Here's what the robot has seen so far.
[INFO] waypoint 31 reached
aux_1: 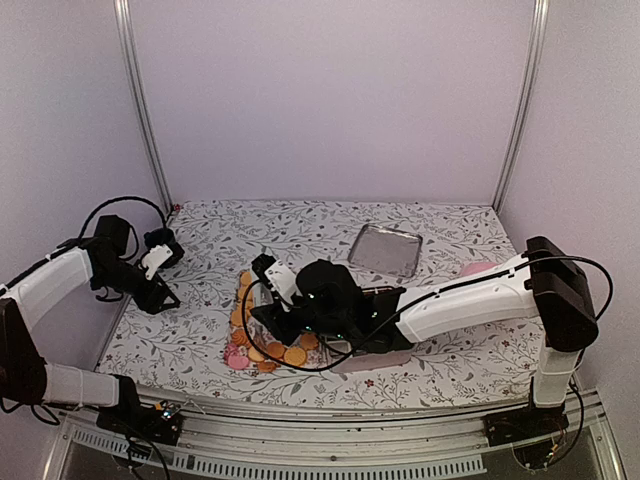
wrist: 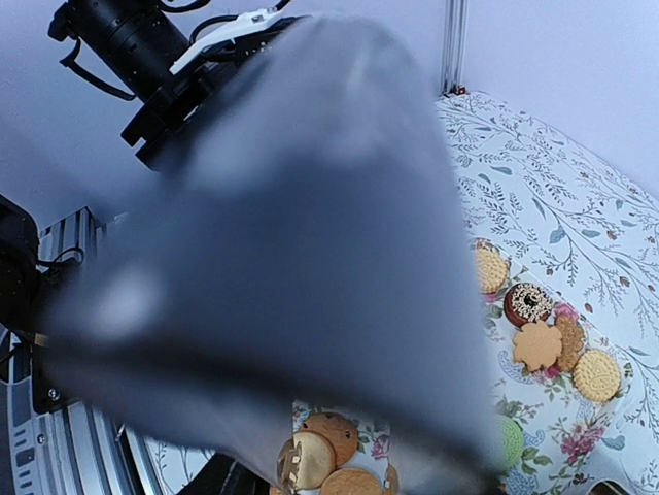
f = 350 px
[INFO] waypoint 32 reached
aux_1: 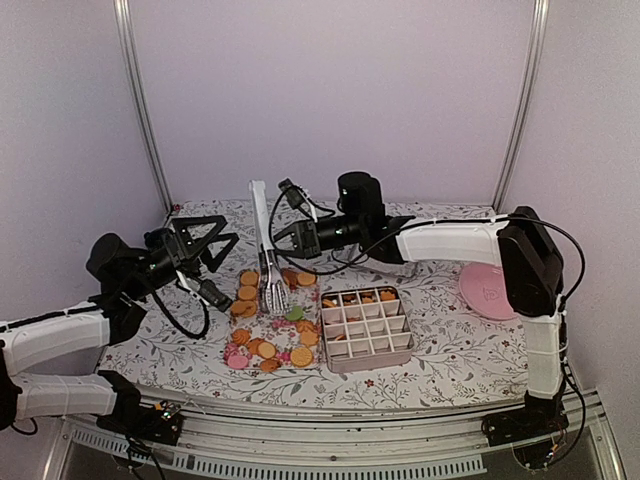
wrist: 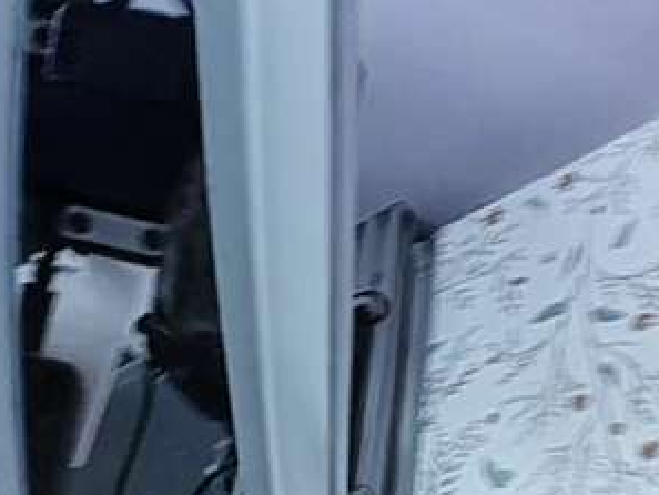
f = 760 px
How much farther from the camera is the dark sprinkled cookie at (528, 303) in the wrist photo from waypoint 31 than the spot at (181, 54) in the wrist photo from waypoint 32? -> 104 mm
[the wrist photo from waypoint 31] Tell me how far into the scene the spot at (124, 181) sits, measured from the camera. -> 462 mm
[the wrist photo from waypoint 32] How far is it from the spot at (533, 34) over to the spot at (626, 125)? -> 112 mm
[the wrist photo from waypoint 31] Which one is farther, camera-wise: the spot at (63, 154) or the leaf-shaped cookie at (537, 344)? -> the spot at (63, 154)
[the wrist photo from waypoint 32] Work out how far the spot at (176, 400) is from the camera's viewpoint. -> 706 mm
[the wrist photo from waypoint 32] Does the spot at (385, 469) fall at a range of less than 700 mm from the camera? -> yes
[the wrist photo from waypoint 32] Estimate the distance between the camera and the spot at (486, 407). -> 436 mm
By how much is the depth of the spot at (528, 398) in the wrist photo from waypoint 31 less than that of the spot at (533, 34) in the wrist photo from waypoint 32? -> 309 mm
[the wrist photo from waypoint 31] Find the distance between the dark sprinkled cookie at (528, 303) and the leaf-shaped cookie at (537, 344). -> 41 mm
